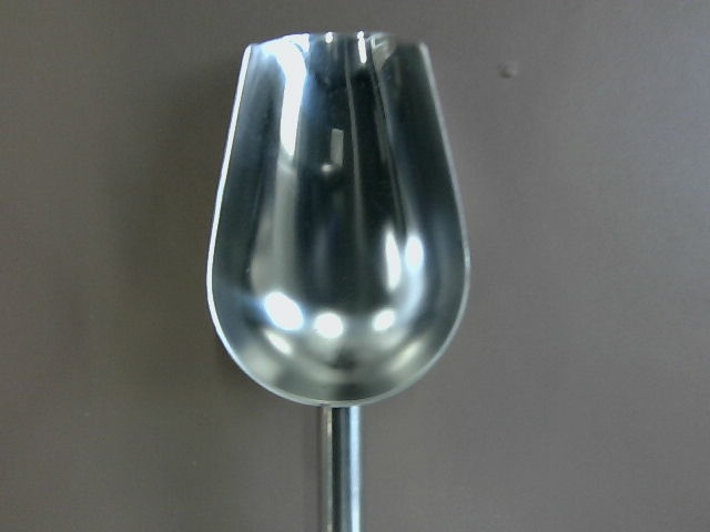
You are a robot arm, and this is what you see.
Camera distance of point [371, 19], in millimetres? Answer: 208 mm or so.
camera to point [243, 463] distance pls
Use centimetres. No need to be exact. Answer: The camera is 24 cm from point [243, 463].
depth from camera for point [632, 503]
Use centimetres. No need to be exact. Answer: Close to 24 cm.
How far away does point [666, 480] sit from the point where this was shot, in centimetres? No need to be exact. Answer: Approximately 24 cm.
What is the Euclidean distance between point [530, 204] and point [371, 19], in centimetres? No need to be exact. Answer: It comes to 10 cm.
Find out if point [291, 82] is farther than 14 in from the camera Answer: no
